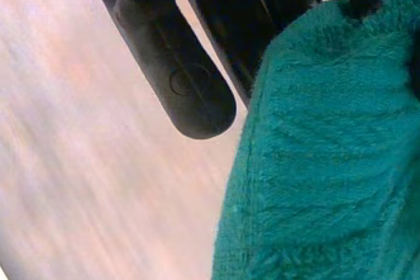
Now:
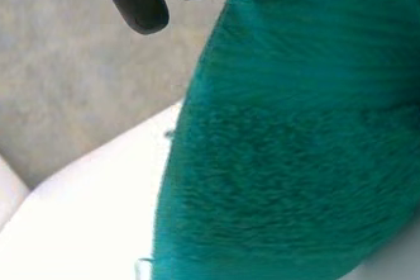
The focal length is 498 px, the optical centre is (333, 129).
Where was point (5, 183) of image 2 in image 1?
out of view
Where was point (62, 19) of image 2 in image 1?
[173, 268]
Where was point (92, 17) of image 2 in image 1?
[203, 264]
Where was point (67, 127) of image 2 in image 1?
out of view
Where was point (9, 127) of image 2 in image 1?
out of view
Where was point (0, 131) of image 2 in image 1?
out of view
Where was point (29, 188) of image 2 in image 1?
out of view
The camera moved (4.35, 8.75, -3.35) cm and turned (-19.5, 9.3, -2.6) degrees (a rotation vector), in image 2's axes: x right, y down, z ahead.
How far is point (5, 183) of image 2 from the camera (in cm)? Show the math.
Same point in image 1: out of view, so can't triangulate
Depth by eye: about 58.1 cm
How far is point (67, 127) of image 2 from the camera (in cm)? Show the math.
Same point in image 1: out of view, so can't triangulate
Depth by eye: about 62.7 cm
